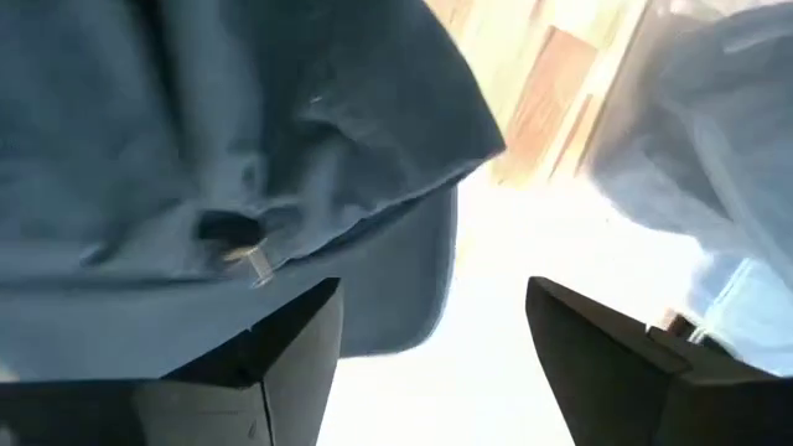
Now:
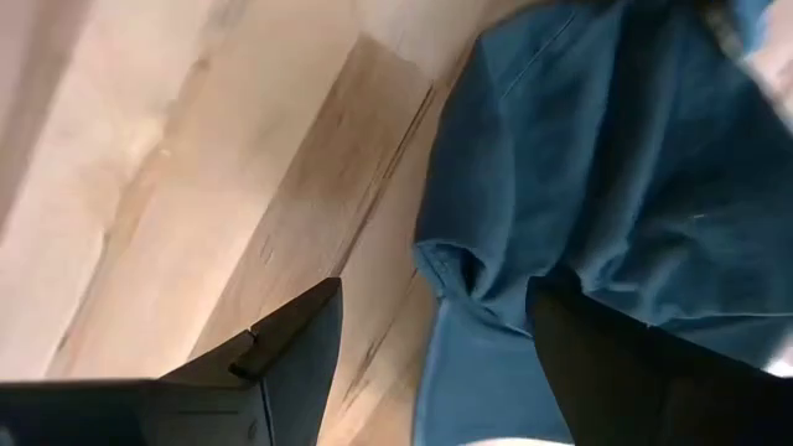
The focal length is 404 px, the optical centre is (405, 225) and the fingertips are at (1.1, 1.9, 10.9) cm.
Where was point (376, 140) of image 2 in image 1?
out of view
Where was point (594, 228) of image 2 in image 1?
[194, 143]
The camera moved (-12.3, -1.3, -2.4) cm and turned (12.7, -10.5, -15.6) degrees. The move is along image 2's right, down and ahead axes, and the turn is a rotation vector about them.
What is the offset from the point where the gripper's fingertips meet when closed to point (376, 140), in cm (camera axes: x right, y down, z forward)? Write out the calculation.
In image 1: out of view, so can't triangulate
Depth ≈ 17.8 cm
Right of the camera = (x - centre x) × depth / focal length = (376 - 405) × 17.8 / 404 = -1.3 cm
Down from the camera = (y - centre y) × depth / focal length = (140 - 225) × 17.8 / 404 = -3.7 cm
From the fingertips = (right, down, depth) - fingertips = (-1.3, -3.7, 17.8) - (1.1, 1.9, 10.9) = (-2.4, -5.6, 6.9) cm
Between the fingers? no
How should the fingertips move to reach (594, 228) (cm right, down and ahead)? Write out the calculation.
In image 1: (194, 143)
Lens distortion: small
With the camera's turn undone = (194, 143) rotated by (-12.7, 10.5, 15.6) degrees = (300, 196)
Disparity in x = 300 - 594 = -294 px
Pixels from centre = 300 - 405 = -105 px
Depth = (focal length × move right - pixels from centre × move ahead) / disparity = (404 × (-12.3) - (-105) × (-2.4)) / (-294) = (-4969.2 - 252) / (-294) = -5221.2 / (-294) = 17.8 cm
Right of the camera = (x - centre x) × depth / focal length = (594 - 405) × 17.8 / 404 = 8.3 cm
Down from the camera = (y - centre y) × depth / focal length = (228 - 225) × 17.8 / 404 = 0.1 cm
From the fingertips = (right, down, depth) - fingertips = (8.3, 0.1, 17.8) - (1.1, 1.9, 10.9) = (7.2, -1.8, 6.9) cm
Between the fingers? no
